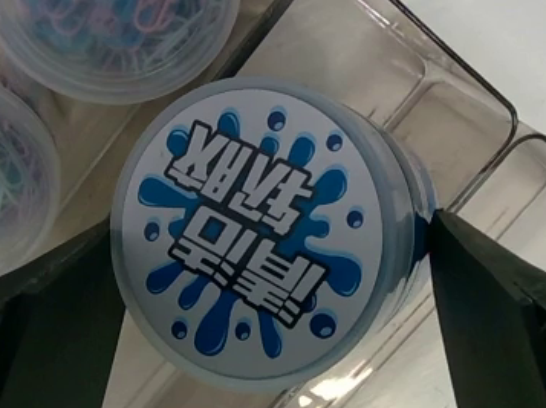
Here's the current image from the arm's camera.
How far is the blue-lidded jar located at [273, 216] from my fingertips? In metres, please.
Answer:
0.029 m
